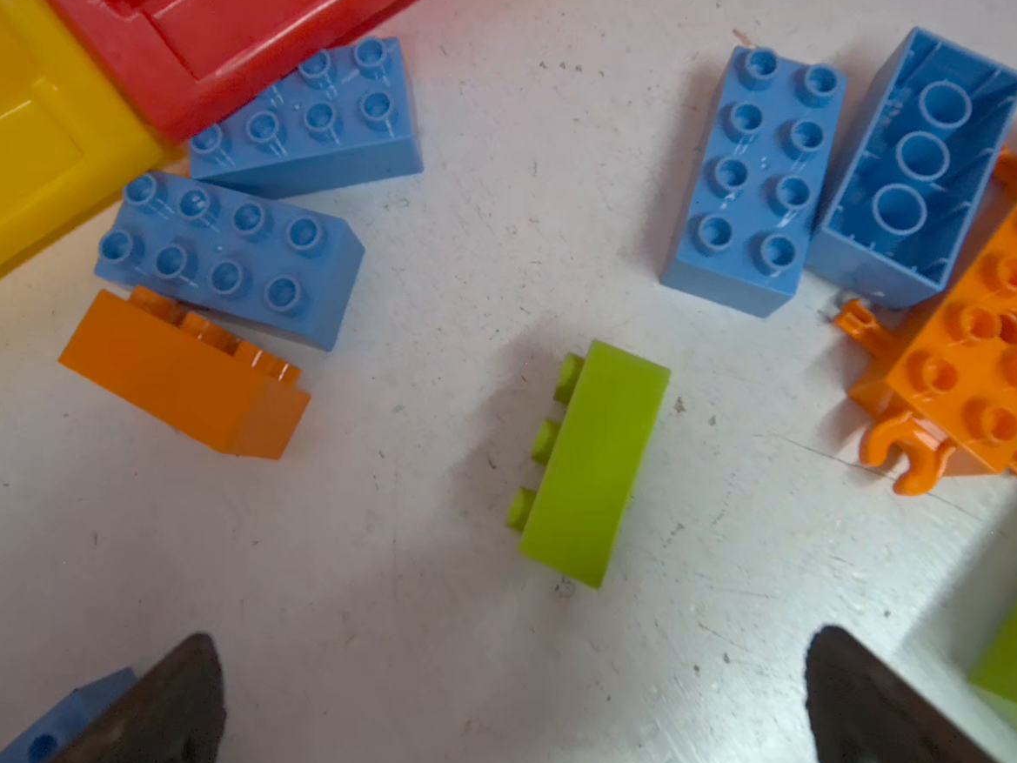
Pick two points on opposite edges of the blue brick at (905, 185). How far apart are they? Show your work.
Real size ~ 6.8 cm
Opposite edges: (861, 295), (961, 48)
Size in pixels = sqrt((961 - 861)**2 + (295 - 48)**2) = 266 px
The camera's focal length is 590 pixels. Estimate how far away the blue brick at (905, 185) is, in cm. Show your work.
Depth = focal length * real size / size in pixels = 590 * 6.8 / 266 = 15.1 cm
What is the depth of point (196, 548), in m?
0.16
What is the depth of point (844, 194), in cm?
14.8
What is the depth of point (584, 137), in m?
0.18
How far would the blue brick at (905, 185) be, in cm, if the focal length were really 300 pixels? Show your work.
Depth = focal length * real size / size in pixels = 300 * 6.8 / 266 = 7.7 cm
